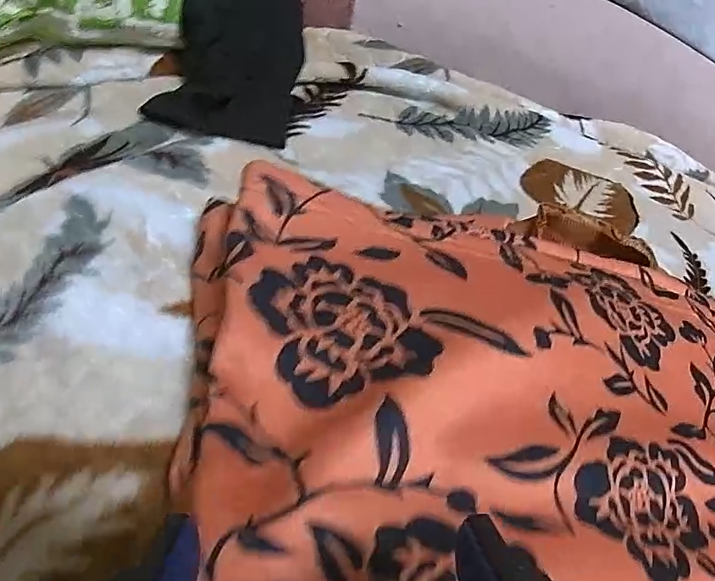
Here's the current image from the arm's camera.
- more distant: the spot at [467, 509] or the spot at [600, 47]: spot at [600, 47]
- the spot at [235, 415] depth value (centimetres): 17.4
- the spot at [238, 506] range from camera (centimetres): 14.5
